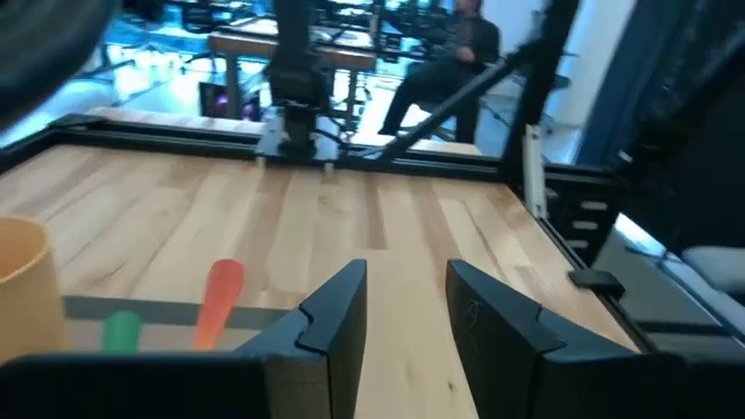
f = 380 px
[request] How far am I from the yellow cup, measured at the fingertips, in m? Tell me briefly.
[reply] 0.255 meters in a straight line.
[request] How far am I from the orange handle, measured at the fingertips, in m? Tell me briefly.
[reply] 0.141 meters in a straight line.
